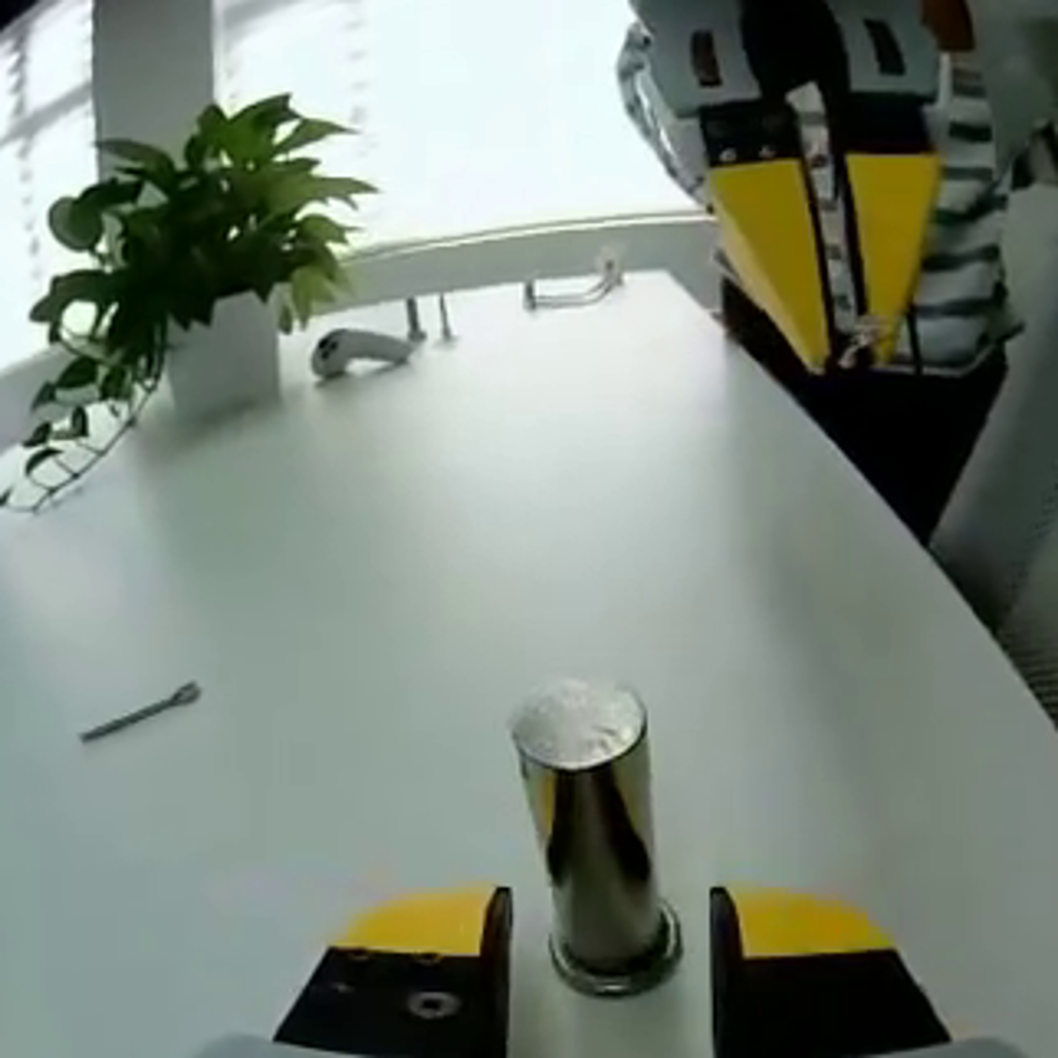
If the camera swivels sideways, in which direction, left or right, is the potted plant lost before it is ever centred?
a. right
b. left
a.
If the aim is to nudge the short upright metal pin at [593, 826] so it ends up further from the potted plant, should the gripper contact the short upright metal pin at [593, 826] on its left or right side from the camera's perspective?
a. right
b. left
b.
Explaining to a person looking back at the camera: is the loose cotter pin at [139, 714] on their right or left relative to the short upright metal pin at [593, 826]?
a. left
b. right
b.
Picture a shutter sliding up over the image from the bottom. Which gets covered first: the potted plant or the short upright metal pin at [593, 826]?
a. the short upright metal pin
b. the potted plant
a.
